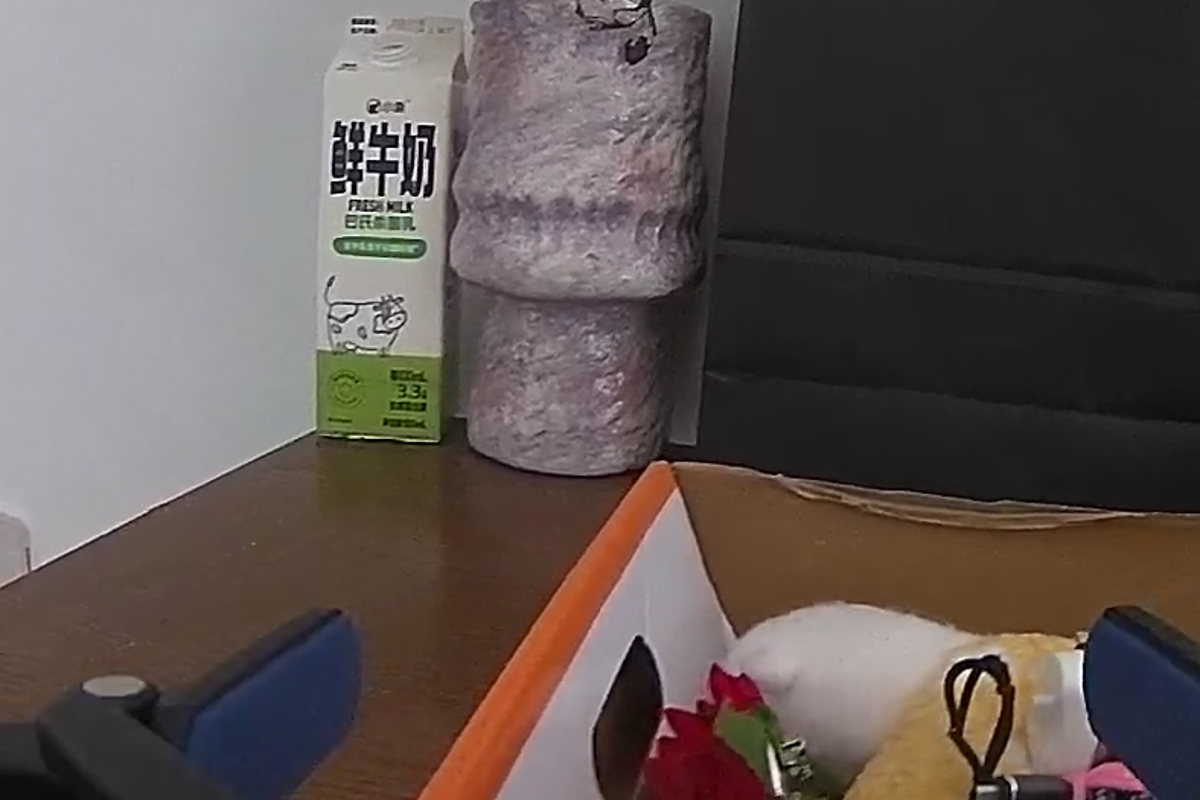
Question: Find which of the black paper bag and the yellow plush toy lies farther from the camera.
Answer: the black paper bag

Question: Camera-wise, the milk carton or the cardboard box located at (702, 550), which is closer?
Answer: the cardboard box

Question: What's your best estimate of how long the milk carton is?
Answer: 233 millimetres

